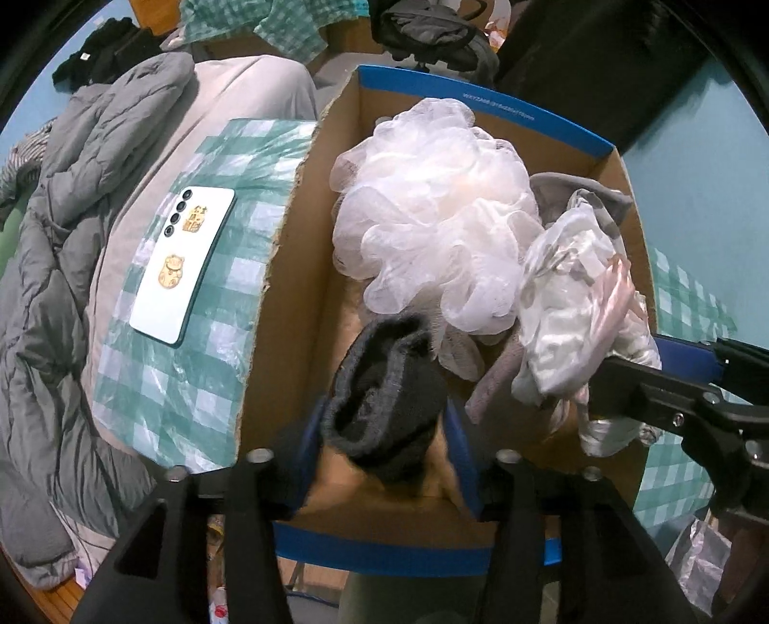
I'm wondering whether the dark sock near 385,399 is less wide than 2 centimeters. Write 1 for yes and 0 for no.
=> 0
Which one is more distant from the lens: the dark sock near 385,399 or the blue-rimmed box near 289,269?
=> The farther one is the blue-rimmed box.
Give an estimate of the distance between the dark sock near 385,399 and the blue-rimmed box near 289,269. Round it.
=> 8 centimeters
